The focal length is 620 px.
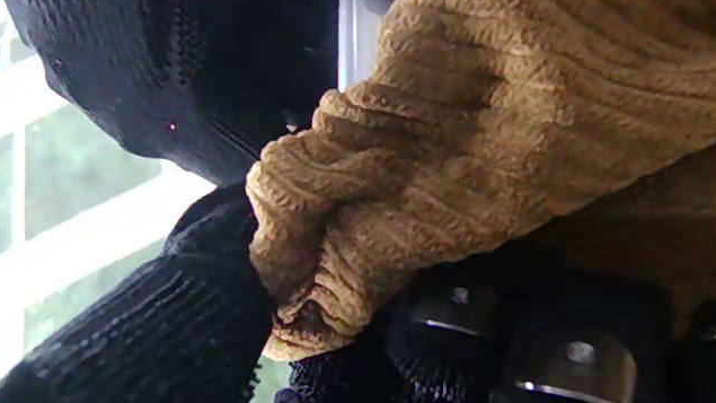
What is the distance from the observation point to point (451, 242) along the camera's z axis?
10.1 centimetres

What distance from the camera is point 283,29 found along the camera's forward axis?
0.155 m

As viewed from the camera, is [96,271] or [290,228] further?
[96,271]

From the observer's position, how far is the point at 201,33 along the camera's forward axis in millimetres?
142

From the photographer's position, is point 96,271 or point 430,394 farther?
point 96,271

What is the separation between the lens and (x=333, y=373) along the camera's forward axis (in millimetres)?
118

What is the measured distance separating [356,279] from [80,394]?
4.4 centimetres

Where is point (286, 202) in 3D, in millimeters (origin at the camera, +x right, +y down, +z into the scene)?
(-11, 0, 104)

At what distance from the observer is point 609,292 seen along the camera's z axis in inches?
3.80

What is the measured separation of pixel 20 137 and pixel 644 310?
32.59 inches

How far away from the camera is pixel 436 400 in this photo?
0.105 meters

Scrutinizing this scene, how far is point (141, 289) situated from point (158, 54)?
0.189ft

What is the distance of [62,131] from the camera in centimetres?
76.4

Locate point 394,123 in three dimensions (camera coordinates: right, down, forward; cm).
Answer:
(0.6, -1.3, 9.9)

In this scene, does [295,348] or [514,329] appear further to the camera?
[295,348]

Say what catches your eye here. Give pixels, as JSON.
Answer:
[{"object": "bag", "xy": [715, 72]}]

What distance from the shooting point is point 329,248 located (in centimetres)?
10.8
